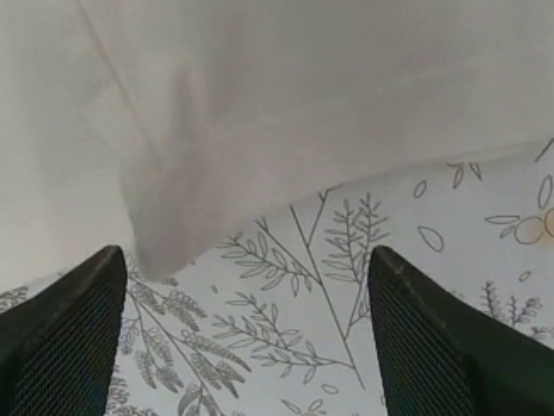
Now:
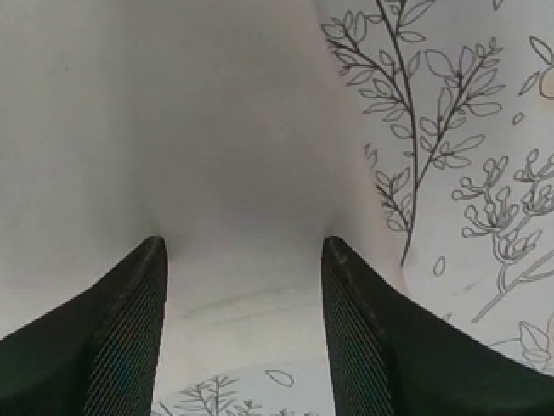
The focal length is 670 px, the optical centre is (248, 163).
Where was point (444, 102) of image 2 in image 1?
out of view
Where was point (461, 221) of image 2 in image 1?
out of view
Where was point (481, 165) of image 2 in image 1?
out of view
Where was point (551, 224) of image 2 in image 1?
out of view
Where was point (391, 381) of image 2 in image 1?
on the gripper
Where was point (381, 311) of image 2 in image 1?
on the gripper
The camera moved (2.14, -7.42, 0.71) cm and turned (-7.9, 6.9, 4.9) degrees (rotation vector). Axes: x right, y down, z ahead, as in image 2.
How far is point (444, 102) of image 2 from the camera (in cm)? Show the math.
In image 1: out of view, so can't triangulate
Depth by eye ≈ 14.8 cm
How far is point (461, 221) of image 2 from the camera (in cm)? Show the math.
In image 1: out of view, so can't triangulate
Depth by eye ≈ 17.1 cm
